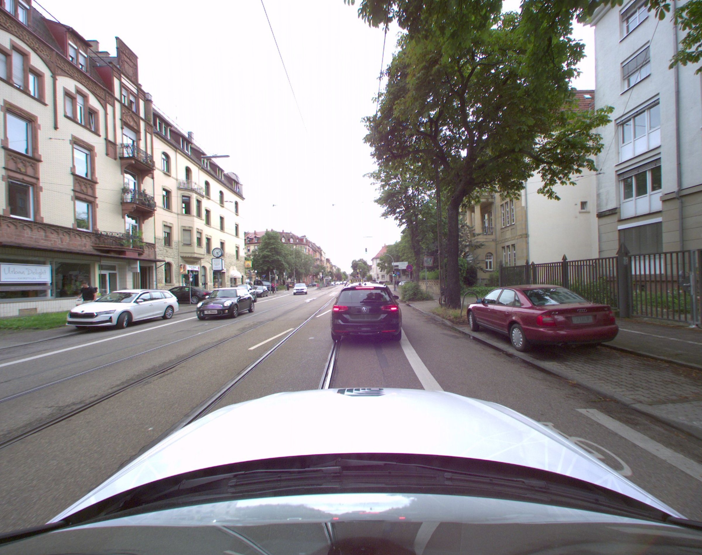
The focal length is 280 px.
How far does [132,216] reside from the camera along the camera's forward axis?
2340 centimetres

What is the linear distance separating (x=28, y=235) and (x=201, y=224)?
641 inches

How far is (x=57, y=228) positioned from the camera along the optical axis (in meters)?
17.3

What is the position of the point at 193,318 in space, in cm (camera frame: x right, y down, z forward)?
(-748, 196, 1365)

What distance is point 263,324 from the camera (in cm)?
1082

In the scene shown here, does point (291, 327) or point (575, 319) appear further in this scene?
point (291, 327)

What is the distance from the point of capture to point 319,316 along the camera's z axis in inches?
498

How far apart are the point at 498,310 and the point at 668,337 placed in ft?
11.4

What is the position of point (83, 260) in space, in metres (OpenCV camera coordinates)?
(-17.37, -1.10, 18.84)

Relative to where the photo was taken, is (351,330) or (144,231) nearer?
(351,330)

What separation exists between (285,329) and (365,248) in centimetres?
3416

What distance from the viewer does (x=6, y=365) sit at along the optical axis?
6.09 metres

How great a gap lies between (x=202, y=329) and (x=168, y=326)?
7.47ft

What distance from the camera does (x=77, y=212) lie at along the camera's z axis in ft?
62.2

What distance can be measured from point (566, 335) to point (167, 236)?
31.9 m

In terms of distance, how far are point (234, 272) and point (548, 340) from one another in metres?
41.5

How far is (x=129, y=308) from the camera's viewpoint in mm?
11592

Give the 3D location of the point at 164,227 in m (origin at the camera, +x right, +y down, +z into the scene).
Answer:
(-17.58, -4.67, 27.29)

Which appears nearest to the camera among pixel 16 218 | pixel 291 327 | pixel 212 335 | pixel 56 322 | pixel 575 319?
pixel 575 319

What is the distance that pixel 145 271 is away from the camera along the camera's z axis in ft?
82.8

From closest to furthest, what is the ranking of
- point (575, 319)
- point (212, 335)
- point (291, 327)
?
1. point (575, 319)
2. point (212, 335)
3. point (291, 327)

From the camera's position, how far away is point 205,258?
3417 centimetres
